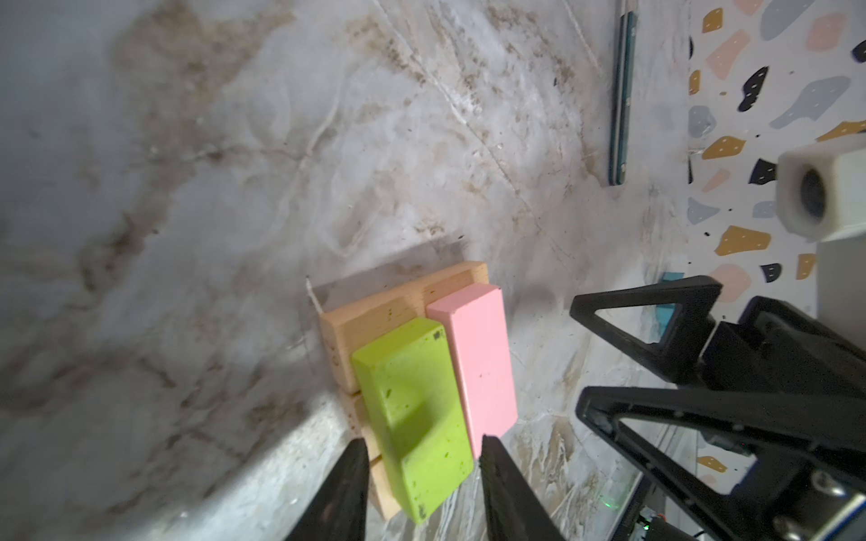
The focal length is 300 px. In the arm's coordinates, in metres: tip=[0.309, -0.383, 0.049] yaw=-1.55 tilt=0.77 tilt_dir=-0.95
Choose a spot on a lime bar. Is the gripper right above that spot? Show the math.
Lime bar: at (412, 411)
Where the gripper would land: (410, 448)
Offset right in the picture ≈ 0.000 m
Offset up in the picture ≈ 0.011 m
Picture right, in the arm's axes = (cos(yaw), sin(yaw)) = (cos(-1.55), sin(-1.55)) = (0.021, -1.000)
Picture up, in the arm's axes = (-sin(yaw), cos(yaw)) = (1.000, 0.021)
Move = offset right · picture right + offset up · picture up = 0.000 · (0.021, -1.000) + 0.011 · (1.000, 0.021) = (0.011, 0.000) m
Target = tip + move = (0.309, -0.383) + (0.011, 0.000) = (0.320, -0.383) m
Length of the move = √(0.011² + 0.000²) = 0.011 m
Lined up (within 0.02 m)? 0.011 < 0.02, so yes
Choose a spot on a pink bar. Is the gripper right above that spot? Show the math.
Pink bar: at (478, 361)
Where the gripper would land: (410, 448)
Offset right in the picture ≈ 0.031 m
Offset up in the picture ≈ 0.021 m
Picture right, in the arm's axes = (cos(yaw), sin(yaw)) = (cos(-1.55), sin(-1.55)) = (0.021, -1.000)
Picture up, in the arm's axes = (-sin(yaw), cos(yaw)) = (1.000, 0.021)
Move = offset right · picture right + offset up · picture up = 0.031 · (0.021, -1.000) + 0.021 · (1.000, 0.021) = (0.022, -0.031) m
Target = tip + move = (0.309, -0.383) + (0.022, -0.031) = (0.331, -0.414) m
Length of the move = √(0.022² + (-0.031)²) = 0.038 m
Lined up (within 0.02 m)? 0.038 ≥ 0.02, so no
